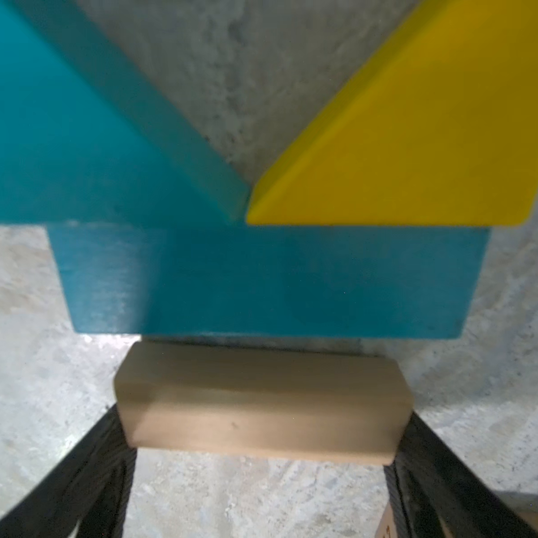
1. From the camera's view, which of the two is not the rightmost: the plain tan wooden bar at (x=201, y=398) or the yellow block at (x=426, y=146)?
The plain tan wooden bar.
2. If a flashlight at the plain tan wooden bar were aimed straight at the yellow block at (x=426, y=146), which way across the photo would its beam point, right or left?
Right.
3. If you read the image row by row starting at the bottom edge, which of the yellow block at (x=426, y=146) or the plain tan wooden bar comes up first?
The plain tan wooden bar.
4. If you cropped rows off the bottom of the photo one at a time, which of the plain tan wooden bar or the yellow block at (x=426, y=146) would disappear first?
The plain tan wooden bar.
